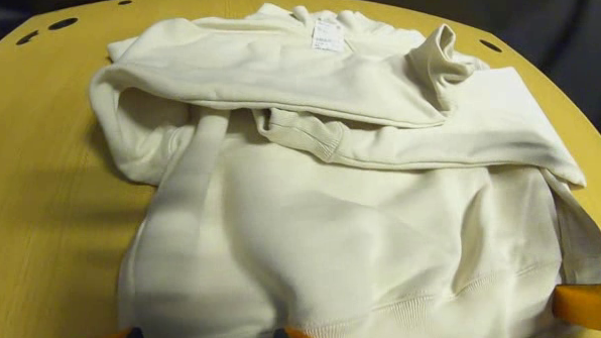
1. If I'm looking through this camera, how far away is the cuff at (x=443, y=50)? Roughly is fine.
Around 0.27m.
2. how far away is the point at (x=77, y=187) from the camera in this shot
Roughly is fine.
Maybe 0.17m.
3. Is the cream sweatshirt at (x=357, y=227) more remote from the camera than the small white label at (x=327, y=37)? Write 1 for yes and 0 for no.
0
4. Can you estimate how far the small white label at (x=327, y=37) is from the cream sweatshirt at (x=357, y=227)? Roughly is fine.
roughly 0.31m
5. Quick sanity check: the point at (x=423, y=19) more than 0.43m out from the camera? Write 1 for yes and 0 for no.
1
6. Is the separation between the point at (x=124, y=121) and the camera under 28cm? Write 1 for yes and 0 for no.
1
